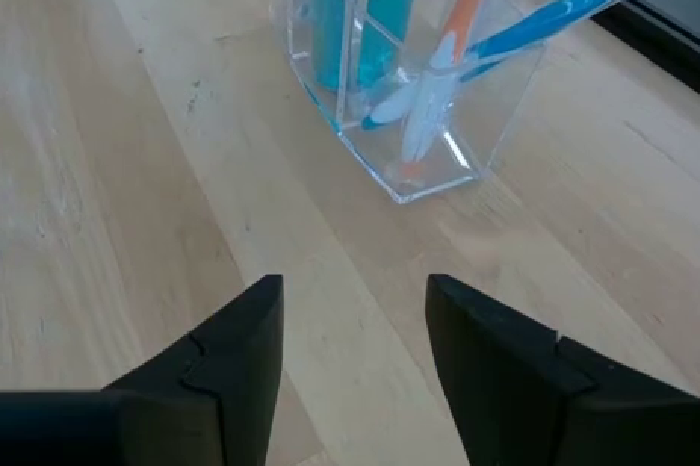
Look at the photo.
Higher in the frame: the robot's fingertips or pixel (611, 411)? the robot's fingertips
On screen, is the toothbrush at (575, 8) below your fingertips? no
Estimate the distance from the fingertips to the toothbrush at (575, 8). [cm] 14.3 cm
